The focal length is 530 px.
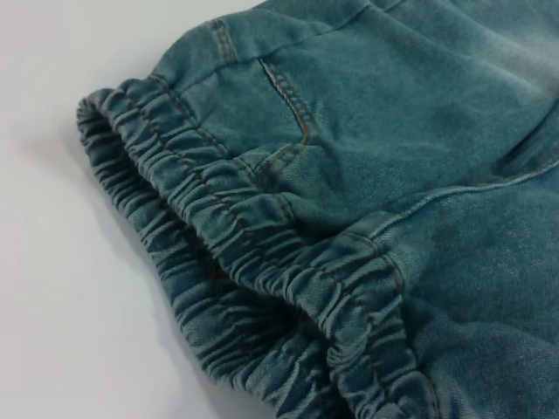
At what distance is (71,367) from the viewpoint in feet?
0.616

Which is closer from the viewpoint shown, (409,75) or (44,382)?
(44,382)

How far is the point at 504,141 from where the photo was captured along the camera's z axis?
295 mm

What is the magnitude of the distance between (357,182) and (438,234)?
43 millimetres

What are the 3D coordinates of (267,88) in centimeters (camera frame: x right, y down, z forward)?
(-0.3, -6.8, 29.1)

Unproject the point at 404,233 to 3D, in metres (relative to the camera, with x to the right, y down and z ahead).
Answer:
(0.057, 0.009, 0.231)

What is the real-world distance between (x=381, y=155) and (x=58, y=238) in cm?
15.4

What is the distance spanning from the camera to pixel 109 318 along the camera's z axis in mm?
202

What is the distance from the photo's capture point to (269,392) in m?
0.184

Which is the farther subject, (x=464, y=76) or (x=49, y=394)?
(x=464, y=76)

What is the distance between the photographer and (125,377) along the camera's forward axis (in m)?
0.190

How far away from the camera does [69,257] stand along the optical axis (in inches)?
8.38

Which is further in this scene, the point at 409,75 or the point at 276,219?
the point at 409,75

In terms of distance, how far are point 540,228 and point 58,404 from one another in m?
0.226

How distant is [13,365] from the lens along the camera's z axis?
184mm

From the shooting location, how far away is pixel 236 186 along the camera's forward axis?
0.223 meters

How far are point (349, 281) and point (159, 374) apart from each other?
77mm

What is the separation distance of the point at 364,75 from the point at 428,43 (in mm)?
66

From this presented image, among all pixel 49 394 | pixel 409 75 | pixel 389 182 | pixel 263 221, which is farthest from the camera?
pixel 409 75

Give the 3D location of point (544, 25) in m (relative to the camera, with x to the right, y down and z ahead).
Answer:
(0.224, -0.155, 0.444)

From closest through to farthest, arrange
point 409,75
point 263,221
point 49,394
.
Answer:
point 49,394, point 263,221, point 409,75

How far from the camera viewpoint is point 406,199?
25.0 centimetres

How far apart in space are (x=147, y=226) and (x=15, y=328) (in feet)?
0.194
